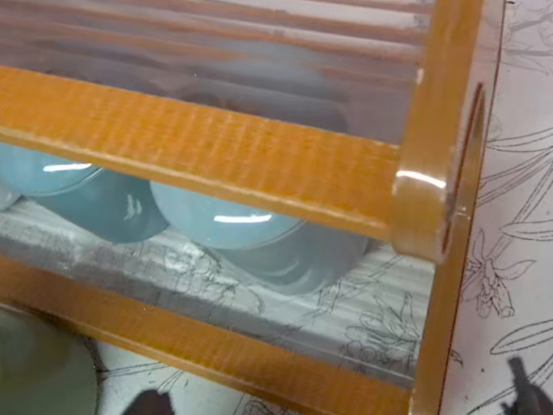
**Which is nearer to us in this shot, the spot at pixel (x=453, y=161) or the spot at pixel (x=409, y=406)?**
spot at pixel (x=453, y=161)

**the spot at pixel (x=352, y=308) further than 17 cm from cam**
yes

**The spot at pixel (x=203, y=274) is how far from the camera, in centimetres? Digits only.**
31.0

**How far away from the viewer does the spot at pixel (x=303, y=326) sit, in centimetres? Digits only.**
28.5

